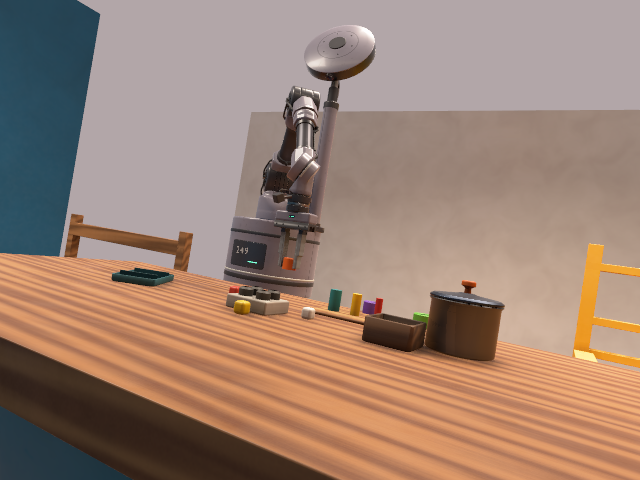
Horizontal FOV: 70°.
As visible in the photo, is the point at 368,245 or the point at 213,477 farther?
the point at 368,245

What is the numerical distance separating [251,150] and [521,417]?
21.314 feet

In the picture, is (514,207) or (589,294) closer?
(589,294)

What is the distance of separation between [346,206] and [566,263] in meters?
2.592

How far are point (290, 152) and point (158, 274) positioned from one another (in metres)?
0.655

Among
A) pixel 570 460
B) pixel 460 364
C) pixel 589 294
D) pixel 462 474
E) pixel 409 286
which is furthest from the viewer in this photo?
pixel 409 286

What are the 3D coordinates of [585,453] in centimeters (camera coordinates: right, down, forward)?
(24.3, 19.5, 41.7)

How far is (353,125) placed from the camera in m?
5.954

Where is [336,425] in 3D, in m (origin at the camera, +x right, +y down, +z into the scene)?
(0.014, 0.159, 0.390)

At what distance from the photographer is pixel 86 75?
4.223 metres

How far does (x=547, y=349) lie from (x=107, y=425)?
5.061 m

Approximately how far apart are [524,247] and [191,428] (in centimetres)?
505.8

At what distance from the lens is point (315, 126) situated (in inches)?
54.02

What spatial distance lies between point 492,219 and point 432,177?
0.851 m

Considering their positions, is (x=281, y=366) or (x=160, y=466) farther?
(x=281, y=366)

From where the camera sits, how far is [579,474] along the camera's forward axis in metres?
0.367

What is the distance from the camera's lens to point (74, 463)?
1.664ft

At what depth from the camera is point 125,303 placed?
2.615 ft

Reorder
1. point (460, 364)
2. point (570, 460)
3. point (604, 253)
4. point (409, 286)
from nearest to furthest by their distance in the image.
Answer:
point (570, 460) → point (460, 364) → point (604, 253) → point (409, 286)

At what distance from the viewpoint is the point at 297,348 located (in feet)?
2.161

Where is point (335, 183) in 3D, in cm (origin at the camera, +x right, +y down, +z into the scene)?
(20.4, -74.4, 599.9)

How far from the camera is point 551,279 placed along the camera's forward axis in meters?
4.724

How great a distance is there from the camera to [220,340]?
0.633 meters
